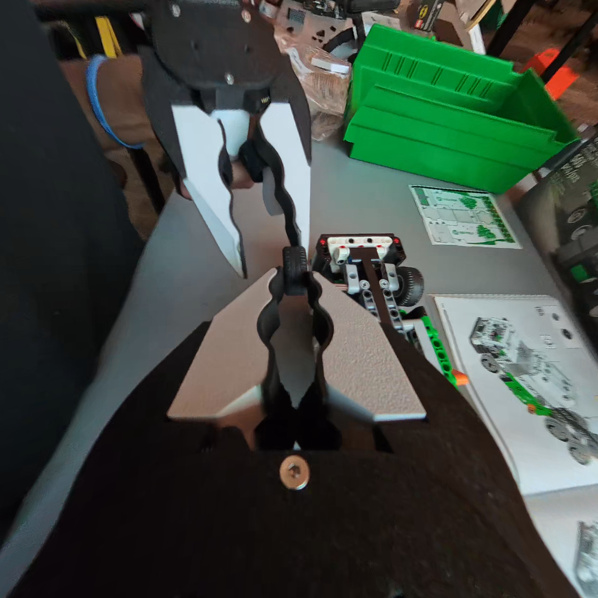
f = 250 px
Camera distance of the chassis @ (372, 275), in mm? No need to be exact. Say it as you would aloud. One hundred eighty-nine millimetres
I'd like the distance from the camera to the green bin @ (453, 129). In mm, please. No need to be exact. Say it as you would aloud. Three hundred thirty-six millimetres
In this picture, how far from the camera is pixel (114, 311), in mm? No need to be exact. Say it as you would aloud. Two hundred twenty-nine millimetres
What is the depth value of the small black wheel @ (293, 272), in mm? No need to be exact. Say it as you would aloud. One hundred forty-three millimetres
